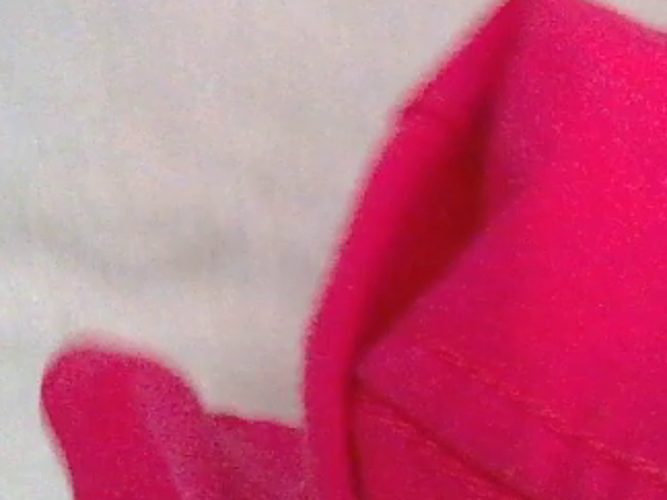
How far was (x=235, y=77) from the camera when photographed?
1.311 ft

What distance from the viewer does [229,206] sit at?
1.256 feet

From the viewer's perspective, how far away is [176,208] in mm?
378

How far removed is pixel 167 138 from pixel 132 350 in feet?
0.330

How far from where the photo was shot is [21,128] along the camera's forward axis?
37.3 cm

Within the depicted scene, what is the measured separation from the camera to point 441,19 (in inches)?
16.93

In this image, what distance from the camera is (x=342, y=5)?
420 mm

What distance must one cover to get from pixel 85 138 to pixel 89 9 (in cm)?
6.5

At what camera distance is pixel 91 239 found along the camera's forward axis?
367 millimetres

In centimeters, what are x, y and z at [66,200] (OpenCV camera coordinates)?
(-11.9, -2.2, 36.9)

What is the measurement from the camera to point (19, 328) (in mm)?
352

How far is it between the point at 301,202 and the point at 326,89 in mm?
61

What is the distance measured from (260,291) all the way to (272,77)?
0.107m

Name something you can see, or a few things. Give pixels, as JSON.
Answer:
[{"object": "t-shirt", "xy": [655, 371]}]

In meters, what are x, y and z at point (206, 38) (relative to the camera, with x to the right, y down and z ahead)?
(-0.061, -0.103, 0.401)
